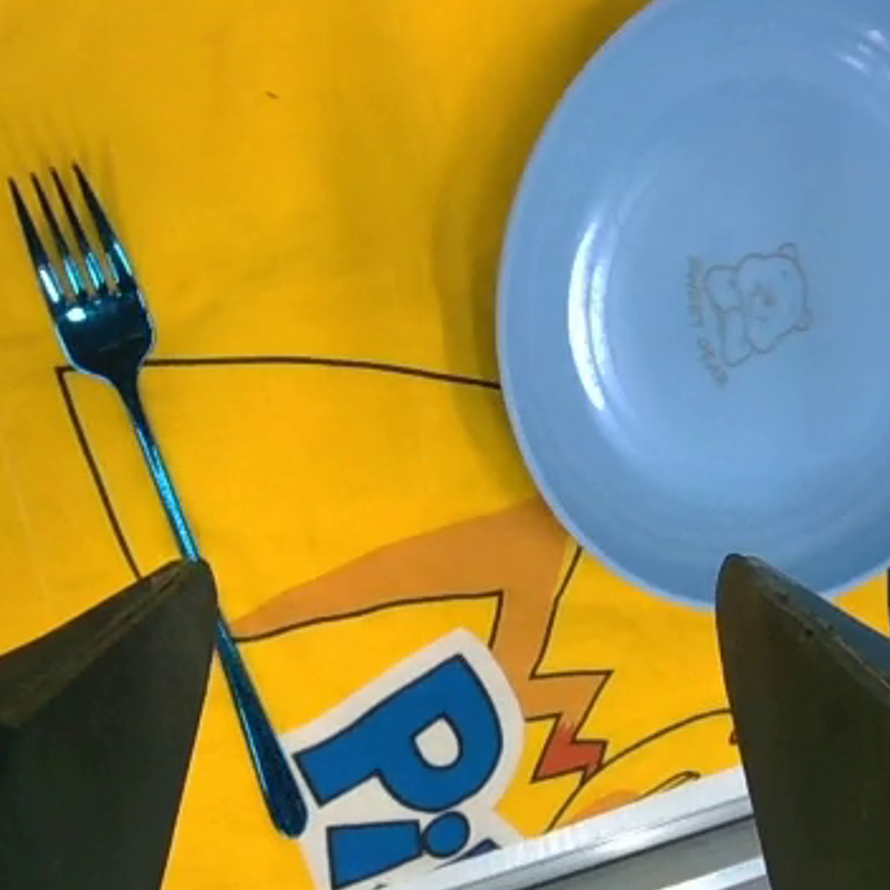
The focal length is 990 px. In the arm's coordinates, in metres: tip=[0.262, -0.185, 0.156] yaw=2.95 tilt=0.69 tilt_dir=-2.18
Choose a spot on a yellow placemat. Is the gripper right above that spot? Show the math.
Yellow placemat: at (304, 56)
Where the gripper would land: (306, 404)
Error right in the picture ≈ 0.003 m
Error up in the picture ≈ 0.094 m
Picture right, in the arm's axes = (cos(yaw), sin(yaw)) = (cos(2.95), sin(2.95)) = (-0.982, 0.190)
Picture up, in the arm's axes = (-sin(yaw), cos(yaw)) = (-0.190, -0.982)
Move = error right · picture right + error up · picture up = 0.003 · (-0.982, 0.190) + 0.094 · (-0.190, -0.982) = (-0.021, -0.092) m
Goal = tip + move = (0.262, -0.185) + (-0.021, -0.092) = (0.241, -0.277) m
Length of the move = √((-0.021)² + (-0.092)²) = 0.094 m
Lined up (within 0.02 m)? 0.094 ≥ 0.02, so no
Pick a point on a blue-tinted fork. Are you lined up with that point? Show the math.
Blue-tinted fork: at (84, 276)
Where the gripper would land: (306, 404)
Error right in the picture ≈ -0.057 m
Error up in the picture ≈ 0.038 m
Picture right, in the arm's axes = (cos(yaw), sin(yaw)) = (cos(2.95), sin(2.95)) = (-0.982, 0.190)
Picture up, in the arm's axes = (-sin(yaw), cos(yaw)) = (-0.190, -0.982)
Move = error right · picture right + error up · picture up = -0.057 · (-0.982, 0.190) + 0.038 · (-0.190, -0.982) = (0.049, -0.048) m
Goal = tip + move = (0.262, -0.185) + (0.049, -0.048) = (0.311, -0.233) m
Length of the move = √(0.049² + (-0.048)²) = 0.069 m
Lined up (within 0.02 m)? 0.069 ≥ 0.02, so no
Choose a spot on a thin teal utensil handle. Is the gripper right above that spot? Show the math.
Thin teal utensil handle: at (281, 795)
Where the gripper would land: (306, 404)
Error right in the picture ≈ -0.013 m
Error up in the picture ≈ -0.125 m
Picture right, in the arm's axes = (cos(yaw), sin(yaw)) = (cos(2.95), sin(2.95)) = (-0.982, 0.190)
Picture up, in the arm's axes = (-sin(yaw), cos(yaw)) = (-0.190, -0.982)
Move = error right · picture right + error up · picture up = -0.013 · (-0.982, 0.190) + (-0.125) · (-0.190, -0.982) = (0.037, 0.120) m
Goal = tip + move = (0.262, -0.185) + (0.037, 0.120) = (0.299, -0.065) m
Length of the move = √(0.037² + 0.120²) = 0.126 m
Lined up (within 0.02 m)? 0.126 ≥ 0.02, so no
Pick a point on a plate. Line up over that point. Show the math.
Plate: at (777, 276)
Where the gripper would land: (306, 404)
Error right in the picture ≈ 0.154 m
Error up in the picture ≈ 0.032 m
Picture right, in the arm's axes = (cos(yaw), sin(yaw)) = (cos(2.95), sin(2.95)) = (-0.982, 0.190)
Picture up, in the arm's axes = (-sin(yaw), cos(yaw)) = (-0.190, -0.982)
Move = error right · picture right + error up · picture up = 0.154 · (-0.982, 0.190) + 0.032 · (-0.190, -0.982) = (-0.157, -0.002) m
Goal = tip + move = (0.262, -0.185) + (-0.157, -0.002) = (0.105, -0.187) m
Length of the move = √((-0.157)² + (-0.002)²) = 0.157 m
Lined up already (within 0.02 m)? 0.157 ≥ 0.02, so no
